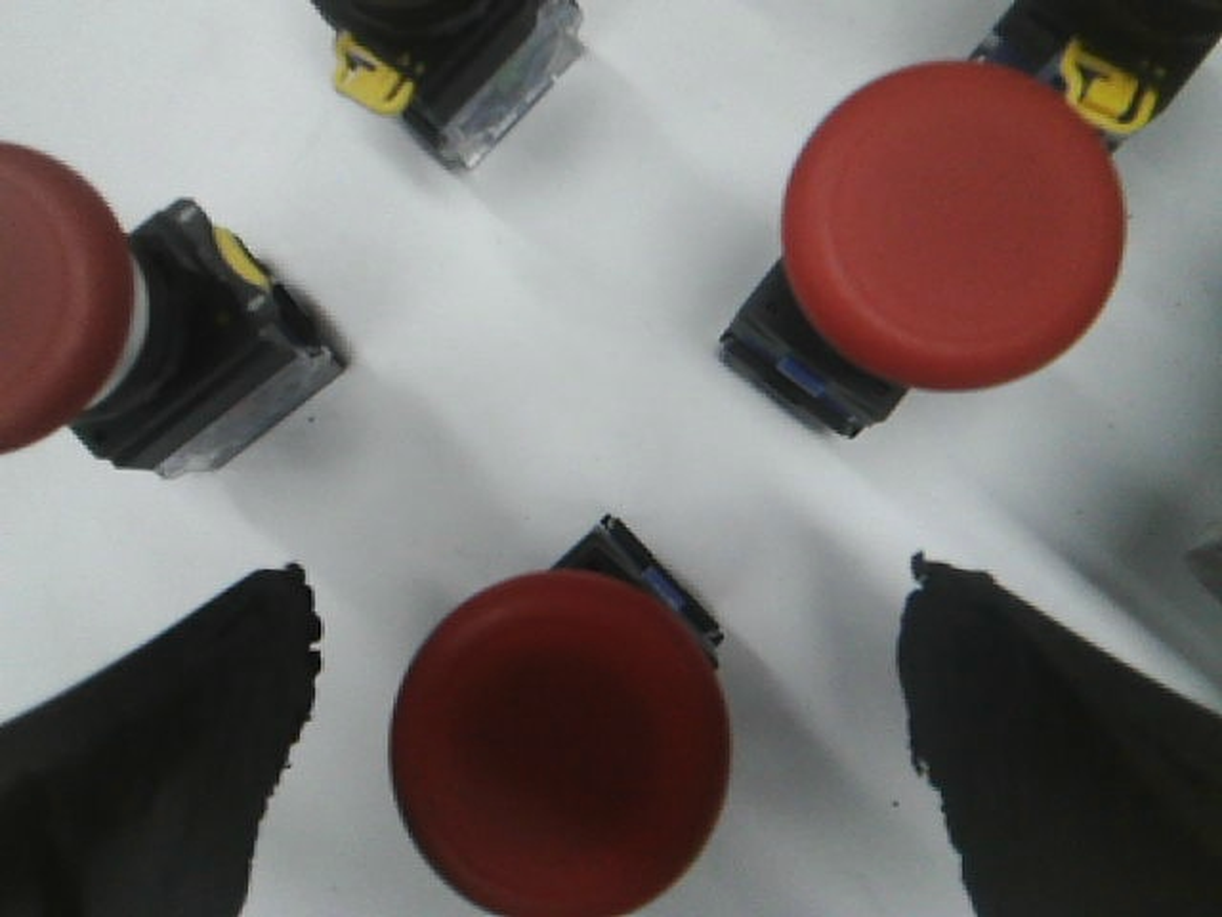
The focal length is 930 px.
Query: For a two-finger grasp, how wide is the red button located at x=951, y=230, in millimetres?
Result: about 38 millimetres
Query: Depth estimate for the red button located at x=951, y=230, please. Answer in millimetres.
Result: about 105 millimetres
